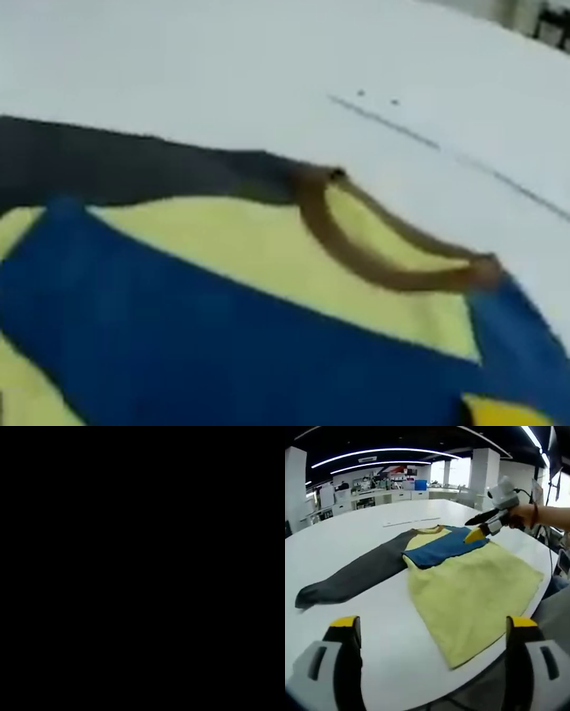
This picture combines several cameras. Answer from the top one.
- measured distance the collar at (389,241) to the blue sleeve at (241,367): 120 millimetres.
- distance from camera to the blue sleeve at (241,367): 186 millimetres.
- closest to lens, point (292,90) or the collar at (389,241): The collar at (389,241).
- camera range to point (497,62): 590 millimetres.
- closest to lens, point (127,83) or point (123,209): Point (123,209).
